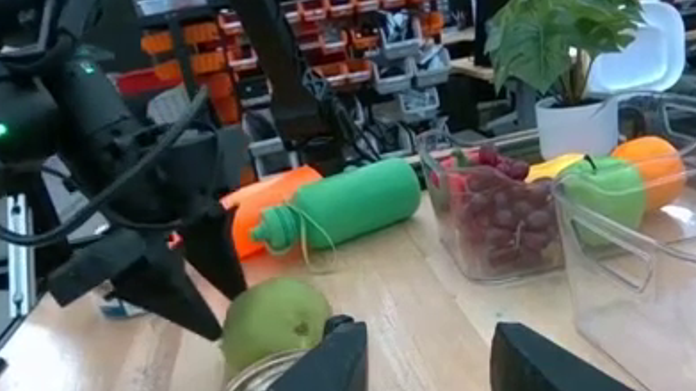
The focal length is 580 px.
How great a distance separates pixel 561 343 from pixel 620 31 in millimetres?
438

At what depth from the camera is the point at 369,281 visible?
0.541 meters

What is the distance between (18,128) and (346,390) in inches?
12.18

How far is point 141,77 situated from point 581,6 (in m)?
2.923

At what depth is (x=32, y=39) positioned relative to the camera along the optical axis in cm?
34.7

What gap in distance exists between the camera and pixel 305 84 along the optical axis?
691 millimetres

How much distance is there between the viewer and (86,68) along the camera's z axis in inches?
14.30

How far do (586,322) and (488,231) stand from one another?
0.127 m

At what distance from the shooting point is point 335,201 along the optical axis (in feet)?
2.041

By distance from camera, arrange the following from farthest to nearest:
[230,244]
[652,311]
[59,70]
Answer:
[230,244] > [59,70] > [652,311]

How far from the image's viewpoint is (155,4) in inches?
105.63

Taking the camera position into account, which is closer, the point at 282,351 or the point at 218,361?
the point at 282,351

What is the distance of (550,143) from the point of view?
721mm

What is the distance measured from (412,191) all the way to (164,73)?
2.404 metres

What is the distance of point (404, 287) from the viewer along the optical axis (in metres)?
0.518

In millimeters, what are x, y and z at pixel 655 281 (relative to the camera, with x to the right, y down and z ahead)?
(160, 45, 289)

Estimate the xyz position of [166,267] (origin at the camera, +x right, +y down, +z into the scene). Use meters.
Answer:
(-0.115, 0.046, 0.368)

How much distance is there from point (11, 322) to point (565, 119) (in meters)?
0.668

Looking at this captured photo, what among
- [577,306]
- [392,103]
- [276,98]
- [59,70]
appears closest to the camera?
[59,70]

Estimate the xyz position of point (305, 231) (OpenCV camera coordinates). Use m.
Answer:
(-0.045, 0.040, 0.616)

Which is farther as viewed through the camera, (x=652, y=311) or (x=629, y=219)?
(x=629, y=219)

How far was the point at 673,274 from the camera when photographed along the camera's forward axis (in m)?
0.280

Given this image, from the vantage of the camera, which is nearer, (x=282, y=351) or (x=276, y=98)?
(x=282, y=351)
